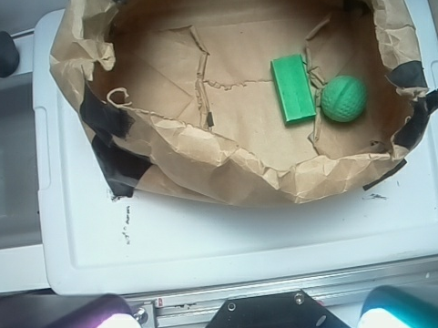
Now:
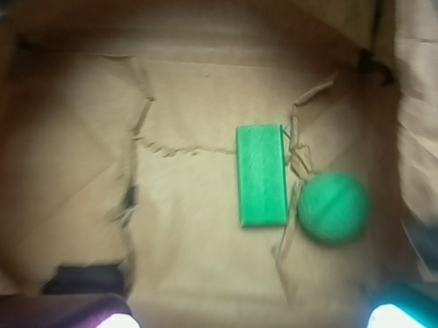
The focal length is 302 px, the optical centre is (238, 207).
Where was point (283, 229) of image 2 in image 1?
[313, 122]
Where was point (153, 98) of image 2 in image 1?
[208, 53]
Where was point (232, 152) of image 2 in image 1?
[270, 80]
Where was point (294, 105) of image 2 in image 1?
[306, 40]
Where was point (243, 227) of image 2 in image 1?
[287, 125]
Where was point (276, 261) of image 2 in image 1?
[313, 143]
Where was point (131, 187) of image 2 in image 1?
[209, 112]
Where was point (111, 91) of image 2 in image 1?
[179, 53]
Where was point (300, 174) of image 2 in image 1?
[317, 86]
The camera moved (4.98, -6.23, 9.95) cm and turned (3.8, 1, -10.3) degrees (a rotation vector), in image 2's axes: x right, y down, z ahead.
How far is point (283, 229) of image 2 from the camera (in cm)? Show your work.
Match in image 1: (313, 122)
Lens distortion: small
Corrected for the turn = (313, 122) rotated by (-3.8, -1, 10.3) degrees = (318, 157)
Shift in y = 157 − 229 = -72 px
Pixels from centre = 157 − 207 = -50 px
Depth = (focal length × move down − pixels from centre × move ahead) ÷ shift = (302 × (-6.23) − (-50) × 9.95) ÷ (-72) = (-1881.46 − (-497.5)) ÷ (-72) = -1383.96 ÷ (-72) = 19.2 cm
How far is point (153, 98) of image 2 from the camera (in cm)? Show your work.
Match in image 1: (208, 53)
Lens distortion: small
Corrected for the turn = (208, 53) rotated by (-3.8, -1, 10.3) degrees = (229, 74)
Shift in x = 229 − 153 = 76 px
Pixels from centre = 229 − 238 = -9 px
Depth = (focal length × move right − pixels from centre × move ahead) ÷ shift = (302 × 4.98 − (-9) × 9.95) ÷ 76 = (1503.96 − (-89.55)) ÷ 76 = 1593.51 ÷ 76 = 21.0 cm
